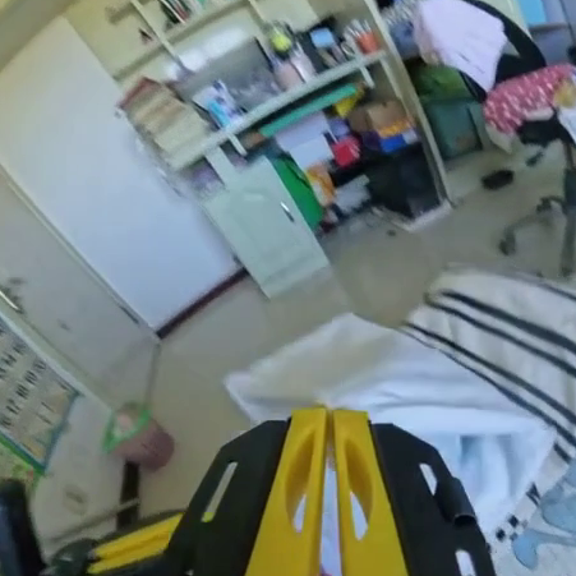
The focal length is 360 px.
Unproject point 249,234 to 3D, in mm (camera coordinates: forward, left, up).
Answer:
(2047, 209, 297)

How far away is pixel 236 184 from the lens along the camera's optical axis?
1.950 meters

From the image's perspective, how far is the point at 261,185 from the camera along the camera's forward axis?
1971 millimetres

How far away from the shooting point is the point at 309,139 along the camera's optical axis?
2.119m

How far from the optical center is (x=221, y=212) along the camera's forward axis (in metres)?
1.983

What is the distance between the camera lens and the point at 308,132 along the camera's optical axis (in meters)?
2.094

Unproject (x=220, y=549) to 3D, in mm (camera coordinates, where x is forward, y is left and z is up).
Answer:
(61, 16, -52)

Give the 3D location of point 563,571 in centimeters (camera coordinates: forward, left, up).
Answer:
(22.0, -29.1, -27.0)

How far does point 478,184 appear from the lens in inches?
79.07

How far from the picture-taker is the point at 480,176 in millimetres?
2013

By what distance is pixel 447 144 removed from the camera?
2.013 m

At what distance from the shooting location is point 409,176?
1976 millimetres
